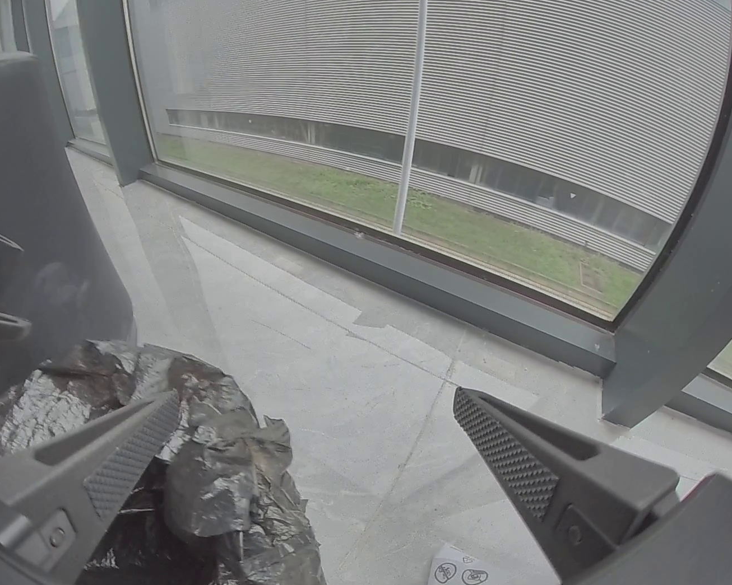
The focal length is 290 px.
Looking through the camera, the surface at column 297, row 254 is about 0.576m away.
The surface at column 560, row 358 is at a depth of 0.442m.
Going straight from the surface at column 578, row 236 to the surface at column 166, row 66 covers 1.038m.
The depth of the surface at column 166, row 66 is 0.534m.
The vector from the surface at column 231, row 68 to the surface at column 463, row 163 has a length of 0.530m.
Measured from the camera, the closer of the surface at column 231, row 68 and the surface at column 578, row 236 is the surface at column 578, row 236.
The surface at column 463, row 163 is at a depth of 0.424m.
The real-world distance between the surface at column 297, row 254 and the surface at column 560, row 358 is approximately 0.511m.
